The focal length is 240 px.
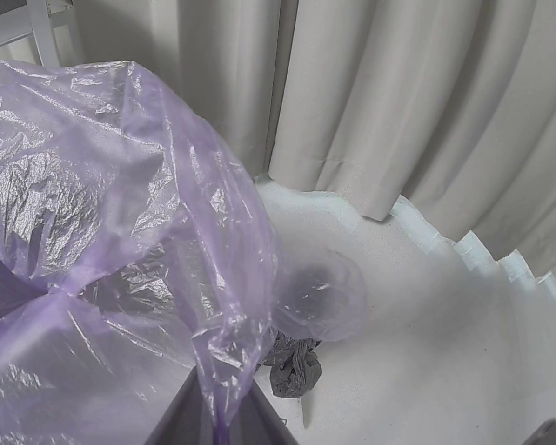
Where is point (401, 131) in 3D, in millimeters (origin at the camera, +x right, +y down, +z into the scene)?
(206, -147, 377)

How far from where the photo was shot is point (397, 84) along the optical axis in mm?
347

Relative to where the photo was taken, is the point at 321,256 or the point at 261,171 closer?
the point at 321,256

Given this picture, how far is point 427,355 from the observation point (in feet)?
1.140

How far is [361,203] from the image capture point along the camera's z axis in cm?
49.7

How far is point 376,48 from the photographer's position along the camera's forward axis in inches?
12.87

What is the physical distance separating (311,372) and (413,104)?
38.7 cm

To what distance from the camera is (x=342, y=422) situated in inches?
10.34

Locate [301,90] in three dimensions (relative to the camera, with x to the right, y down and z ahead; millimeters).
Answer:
(45, -213, 374)

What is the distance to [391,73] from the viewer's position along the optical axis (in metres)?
0.342

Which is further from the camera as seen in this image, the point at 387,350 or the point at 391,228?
the point at 391,228

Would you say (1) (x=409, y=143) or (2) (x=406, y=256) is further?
(2) (x=406, y=256)

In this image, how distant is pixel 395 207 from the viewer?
582mm

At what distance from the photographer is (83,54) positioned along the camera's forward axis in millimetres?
337

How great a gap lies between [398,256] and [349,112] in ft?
0.954

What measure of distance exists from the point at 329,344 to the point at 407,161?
1.050 ft

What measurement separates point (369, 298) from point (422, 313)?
0.369 feet

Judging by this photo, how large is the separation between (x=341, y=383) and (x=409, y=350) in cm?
13.4

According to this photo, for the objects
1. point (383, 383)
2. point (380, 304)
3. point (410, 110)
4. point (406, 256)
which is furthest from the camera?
point (406, 256)

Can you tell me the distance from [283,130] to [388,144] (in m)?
0.187

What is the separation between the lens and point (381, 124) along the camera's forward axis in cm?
39.8

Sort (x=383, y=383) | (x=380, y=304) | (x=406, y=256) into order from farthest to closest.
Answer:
(x=406, y=256) → (x=380, y=304) → (x=383, y=383)

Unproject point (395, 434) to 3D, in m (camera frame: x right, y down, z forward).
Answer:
(0.182, 0.282, 0.256)
